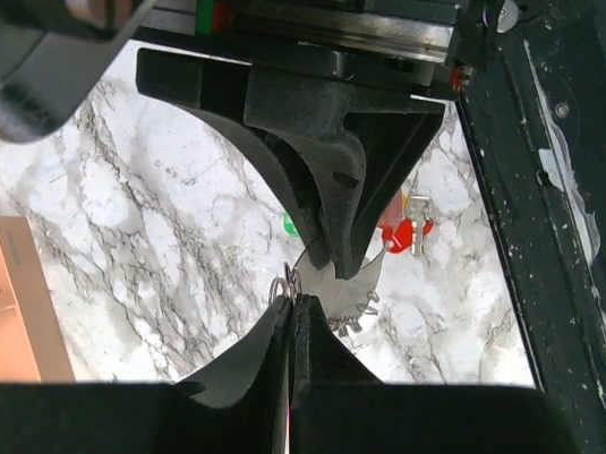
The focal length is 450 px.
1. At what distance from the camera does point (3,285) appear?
~43.2 cm.
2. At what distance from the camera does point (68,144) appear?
~42.9 cm.
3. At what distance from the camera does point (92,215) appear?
~42.6 cm.
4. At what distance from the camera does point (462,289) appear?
~38.7 cm.
